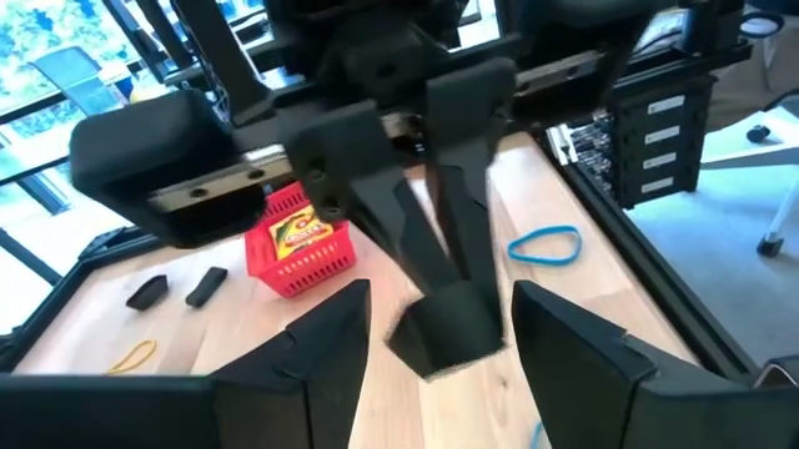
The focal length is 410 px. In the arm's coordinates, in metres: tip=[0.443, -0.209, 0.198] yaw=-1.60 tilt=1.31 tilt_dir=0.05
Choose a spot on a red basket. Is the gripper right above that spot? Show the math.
Red basket: pixel (295, 273)
Going straight down, the gripper lands at: (440, 298)
Gap right in the image ≈ -0.178 m
Gap up in the image ≈ 0.242 m
Image right, in the arm's axes = (cos(yaw), sin(yaw)) = (cos(-1.60), sin(-1.60)) = (-0.029, -1.000)
Image up, in the arm's axes = (-sin(yaw), cos(yaw)) = (1.000, -0.029)
Move = gap right × image right + gap up × image up = -0.178 × (-0.029, -1.000) + 0.242 × (1.000, -0.029) = (0.247, 0.171) m
New position = tip + move = (0.443, -0.209) + (0.247, 0.171) = (0.690, -0.038) m
Distance to move = √(0.247² + 0.171²) = 0.300 m
Lined up (within 0.02 m)? 0.300 ≥ 0.02, so no
